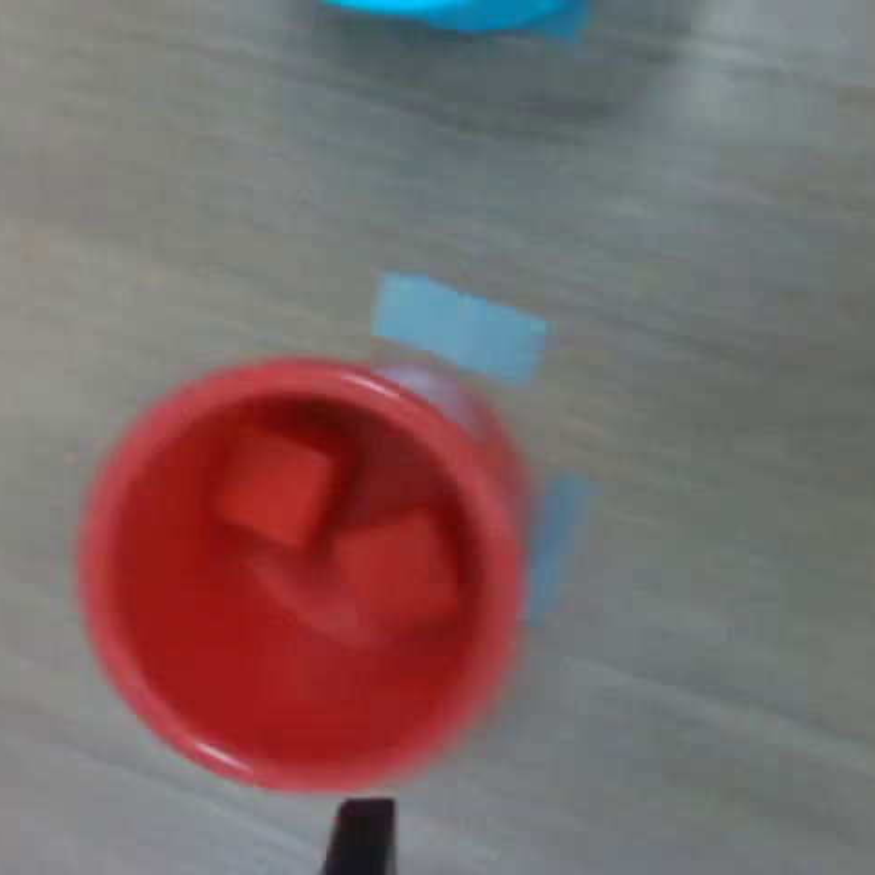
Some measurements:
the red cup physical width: 0.094 metres
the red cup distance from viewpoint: 0.298 metres
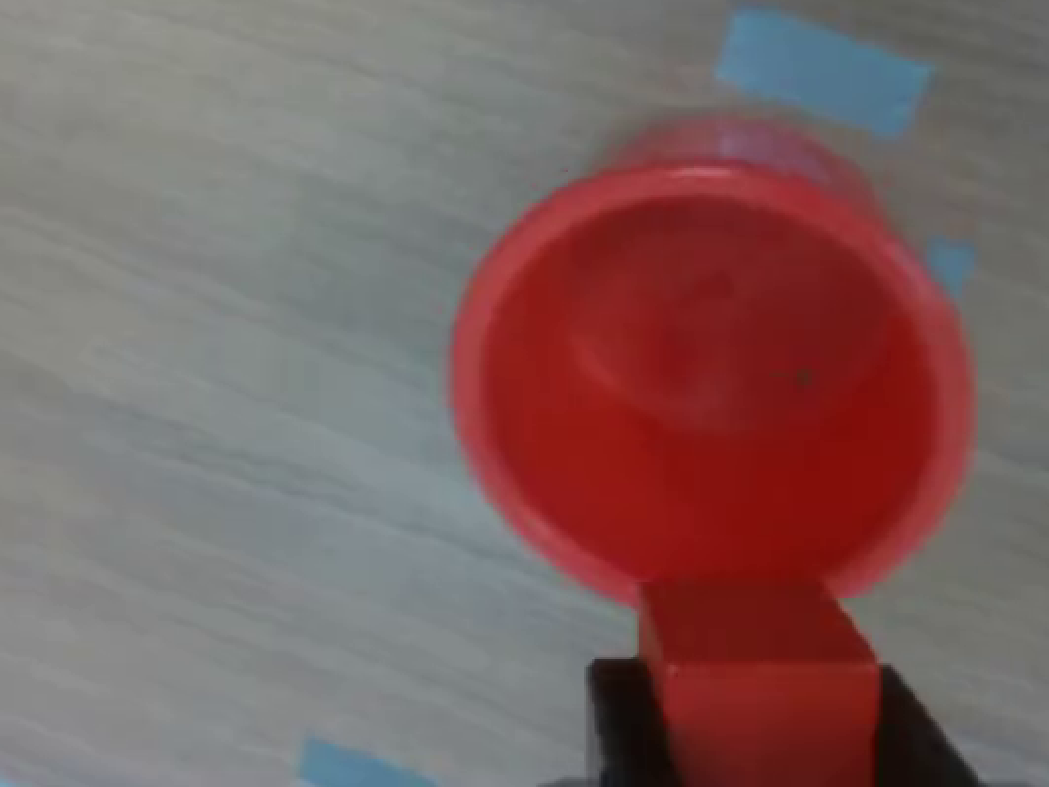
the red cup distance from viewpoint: 0.293 metres
